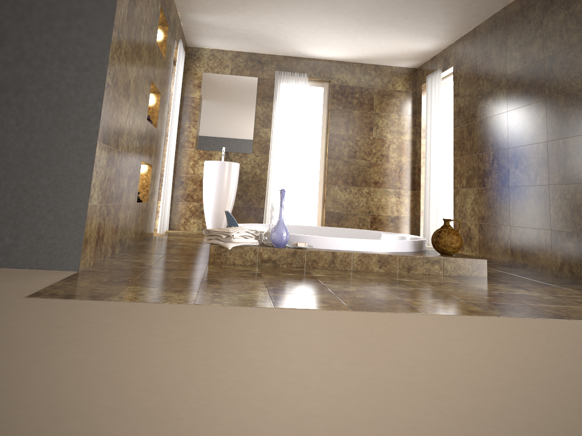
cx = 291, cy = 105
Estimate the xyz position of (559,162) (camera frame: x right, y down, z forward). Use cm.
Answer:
(213, 46, 389)

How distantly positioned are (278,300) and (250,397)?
1.15m

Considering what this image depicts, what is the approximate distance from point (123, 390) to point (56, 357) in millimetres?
304

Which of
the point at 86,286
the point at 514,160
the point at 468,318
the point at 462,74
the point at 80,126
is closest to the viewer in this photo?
the point at 468,318

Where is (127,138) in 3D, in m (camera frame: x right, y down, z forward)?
(-1.19, 0.24, 3.56)

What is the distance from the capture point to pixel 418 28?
5.64m

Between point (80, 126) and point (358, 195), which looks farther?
point (358, 195)

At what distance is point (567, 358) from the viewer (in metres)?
1.59

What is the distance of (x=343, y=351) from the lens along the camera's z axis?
4.96 ft

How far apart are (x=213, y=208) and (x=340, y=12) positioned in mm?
2847

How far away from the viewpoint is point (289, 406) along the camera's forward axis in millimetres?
1077

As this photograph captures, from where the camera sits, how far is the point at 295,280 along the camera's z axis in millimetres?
2845

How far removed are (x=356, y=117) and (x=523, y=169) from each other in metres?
2.88

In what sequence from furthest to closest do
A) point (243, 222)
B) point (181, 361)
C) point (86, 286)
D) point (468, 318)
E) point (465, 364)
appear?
1. point (243, 222)
2. point (86, 286)
3. point (468, 318)
4. point (465, 364)
5. point (181, 361)

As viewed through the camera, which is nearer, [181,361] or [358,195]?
[181,361]

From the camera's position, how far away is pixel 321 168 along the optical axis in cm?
689

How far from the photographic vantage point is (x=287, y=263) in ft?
11.2

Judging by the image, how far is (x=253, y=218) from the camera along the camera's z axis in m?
6.55

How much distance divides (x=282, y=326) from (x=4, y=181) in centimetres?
185

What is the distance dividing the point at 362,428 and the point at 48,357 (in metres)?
0.83

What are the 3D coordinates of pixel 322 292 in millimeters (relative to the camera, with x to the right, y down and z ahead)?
(161, 957, 2512)

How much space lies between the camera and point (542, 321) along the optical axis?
2157 millimetres

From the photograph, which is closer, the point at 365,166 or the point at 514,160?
the point at 514,160
